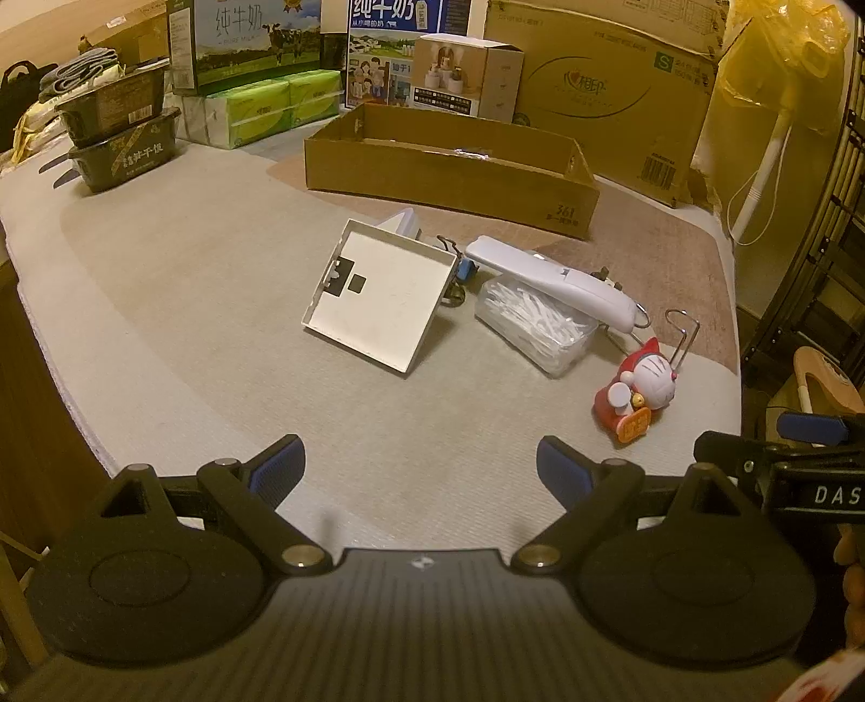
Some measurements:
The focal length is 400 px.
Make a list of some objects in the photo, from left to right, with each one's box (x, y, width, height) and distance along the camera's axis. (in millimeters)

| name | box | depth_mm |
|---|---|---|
| black plastic food container | [69, 107, 112, 85] | 431 |
| green tissue pack | [165, 70, 178, 79] | 518 |
| green milk carton box | [167, 0, 154, 95] | 459 |
| large brown cardboard box | [304, 103, 295, 135] | 394 |
| blue milk carton box | [345, 0, 125, 107] | 602 |
| large brown cardboard box | [409, 33, 114, 89] | 503 |
| white handheld device | [465, 235, 181, 99] | 287 |
| large brown cardboard box | [486, 0, 229, 205] | 496 |
| red white cat figurine | [594, 337, 83, 106] | 241 |

